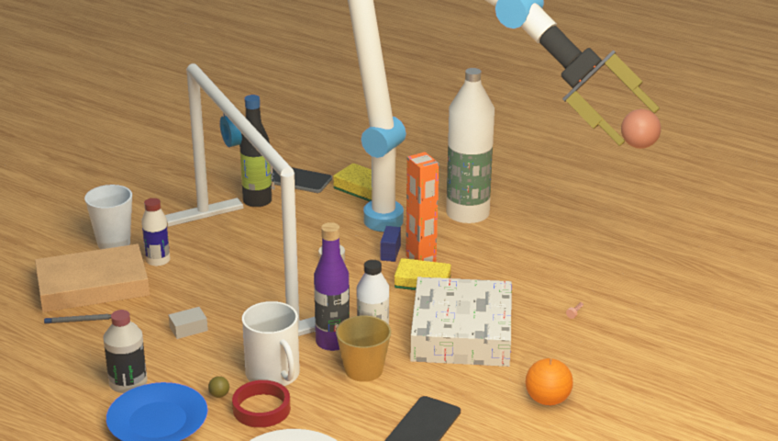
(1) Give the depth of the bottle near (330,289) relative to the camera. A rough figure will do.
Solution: 8 ft
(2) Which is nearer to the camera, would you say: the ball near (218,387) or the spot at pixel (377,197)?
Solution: The ball near (218,387)
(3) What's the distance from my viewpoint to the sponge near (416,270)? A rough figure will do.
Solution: 8 ft
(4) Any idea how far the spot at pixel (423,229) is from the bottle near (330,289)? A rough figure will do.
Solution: 1 ft
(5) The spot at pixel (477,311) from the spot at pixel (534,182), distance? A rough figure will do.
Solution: 2 ft
